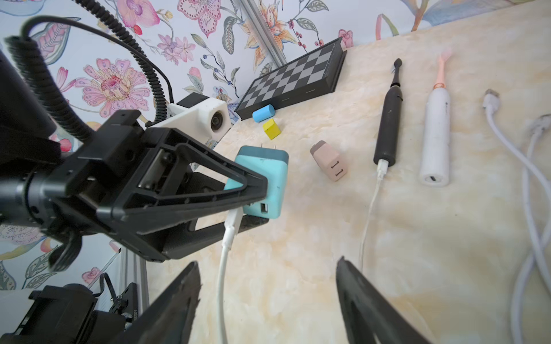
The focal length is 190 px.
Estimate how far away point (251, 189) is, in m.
0.13
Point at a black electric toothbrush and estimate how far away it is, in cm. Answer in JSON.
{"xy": [387, 139], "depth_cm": 25.2}
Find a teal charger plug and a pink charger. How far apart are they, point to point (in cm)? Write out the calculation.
Teal charger plug: pixel (267, 161), depth ≈ 14.0 cm
Pink charger: pixel (328, 158), depth ≈ 26.6 cm
Offset in the image plane ≈ 8.3 cm
Depth offset = 26.6 − 14.0 = 12.6 cm
Distance = √(offset in the image plane² + depth offset²) = √(8.3² + 12.6²) = 15.1 cm
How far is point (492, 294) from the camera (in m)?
0.14
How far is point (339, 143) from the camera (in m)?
0.32
